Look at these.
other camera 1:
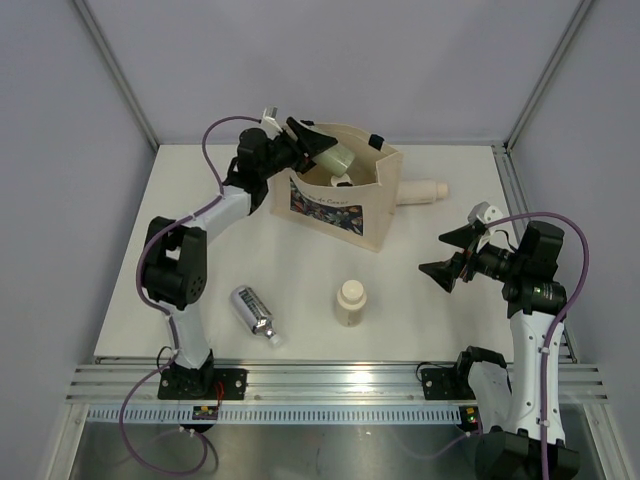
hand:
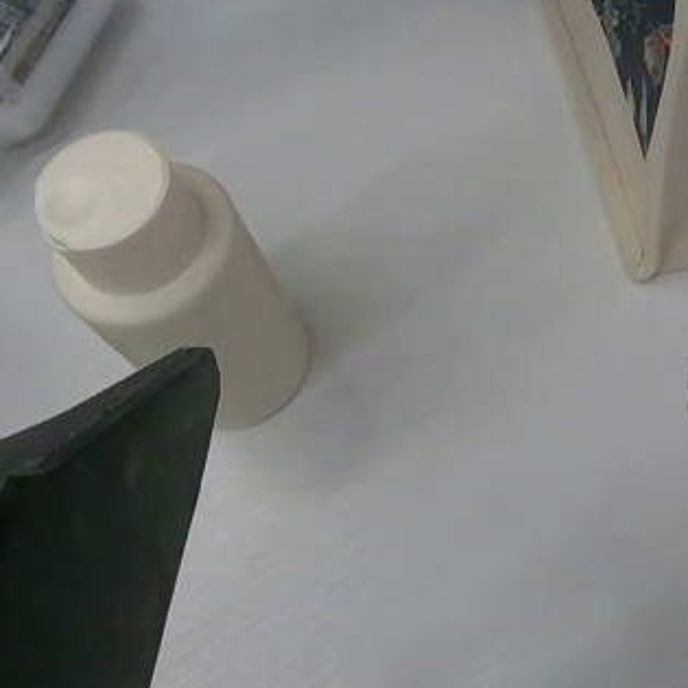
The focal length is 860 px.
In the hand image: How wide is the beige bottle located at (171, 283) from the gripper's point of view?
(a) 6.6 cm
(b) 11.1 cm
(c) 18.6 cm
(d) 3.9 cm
(a) 6.6 cm

